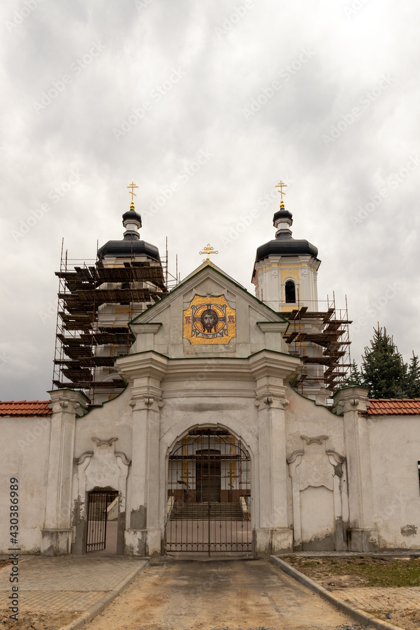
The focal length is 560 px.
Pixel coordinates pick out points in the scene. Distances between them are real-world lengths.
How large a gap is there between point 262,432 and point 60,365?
21.2 meters

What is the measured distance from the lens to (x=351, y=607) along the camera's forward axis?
344 inches

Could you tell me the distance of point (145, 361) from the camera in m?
15.9

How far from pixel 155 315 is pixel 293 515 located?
23.3 ft

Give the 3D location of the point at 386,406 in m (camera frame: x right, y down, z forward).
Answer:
(5.21, 2.71, 16.42)

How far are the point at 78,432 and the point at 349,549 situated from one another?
8.33 meters

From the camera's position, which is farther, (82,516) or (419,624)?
(82,516)

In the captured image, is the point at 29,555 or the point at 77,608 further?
the point at 29,555

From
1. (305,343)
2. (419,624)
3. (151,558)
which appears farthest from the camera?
(305,343)

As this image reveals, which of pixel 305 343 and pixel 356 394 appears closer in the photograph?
pixel 356 394

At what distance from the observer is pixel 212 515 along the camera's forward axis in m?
26.1

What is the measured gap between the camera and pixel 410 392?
32.8 meters

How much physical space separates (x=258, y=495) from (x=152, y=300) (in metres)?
21.2

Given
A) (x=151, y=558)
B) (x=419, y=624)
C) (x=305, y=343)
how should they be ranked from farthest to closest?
(x=305, y=343)
(x=151, y=558)
(x=419, y=624)

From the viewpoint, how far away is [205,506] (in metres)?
26.1

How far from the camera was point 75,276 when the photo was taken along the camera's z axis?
112 feet

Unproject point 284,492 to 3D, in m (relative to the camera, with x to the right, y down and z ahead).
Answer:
(2.06, 4.90, 15.31)

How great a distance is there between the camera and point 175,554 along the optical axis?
1588cm

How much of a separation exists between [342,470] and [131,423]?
6.25 meters

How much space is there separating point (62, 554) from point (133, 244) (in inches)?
1033

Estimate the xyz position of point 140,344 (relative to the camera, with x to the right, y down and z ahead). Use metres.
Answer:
(-2.11, 0.91, 16.92)

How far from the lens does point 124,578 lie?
38.4 ft

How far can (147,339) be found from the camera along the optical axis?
1691 centimetres
